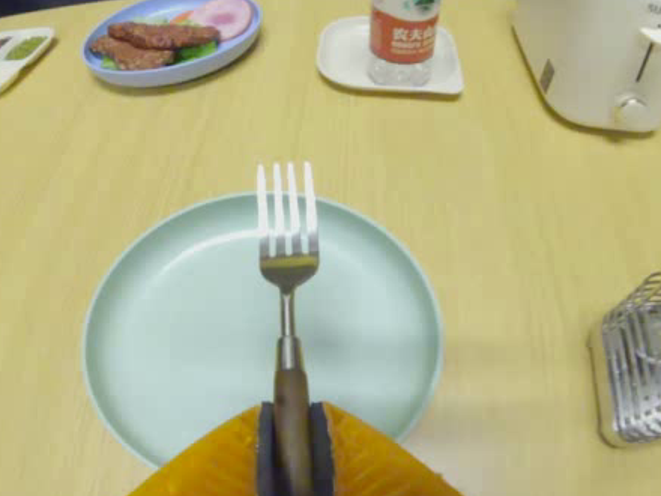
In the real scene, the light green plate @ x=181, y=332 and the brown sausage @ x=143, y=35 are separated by 37.0 centimetres, point to point.
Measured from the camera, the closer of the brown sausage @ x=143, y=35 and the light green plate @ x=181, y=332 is the light green plate.
